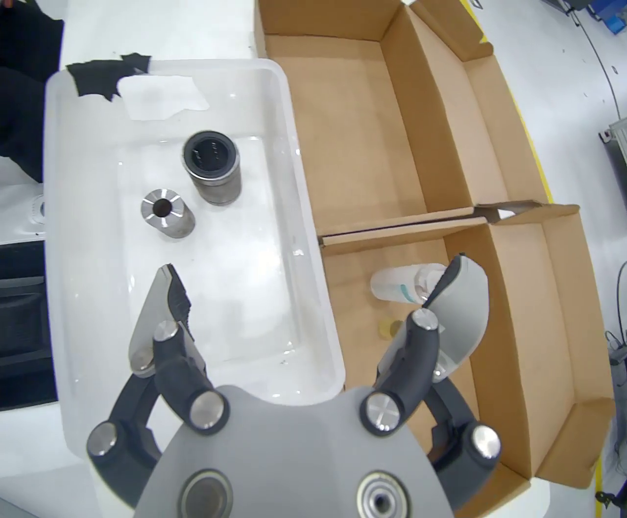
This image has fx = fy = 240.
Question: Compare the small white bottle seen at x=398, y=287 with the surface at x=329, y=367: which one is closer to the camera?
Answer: the surface at x=329, y=367

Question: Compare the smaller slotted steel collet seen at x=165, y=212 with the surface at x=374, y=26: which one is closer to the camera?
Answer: the smaller slotted steel collet seen at x=165, y=212

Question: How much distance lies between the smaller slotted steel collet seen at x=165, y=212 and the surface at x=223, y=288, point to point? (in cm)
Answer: 9.8 cm

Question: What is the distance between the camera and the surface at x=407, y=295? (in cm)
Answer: 22.4 cm

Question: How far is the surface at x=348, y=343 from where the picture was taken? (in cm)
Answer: 27.6 cm

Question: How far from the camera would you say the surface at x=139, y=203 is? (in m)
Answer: 0.254 m

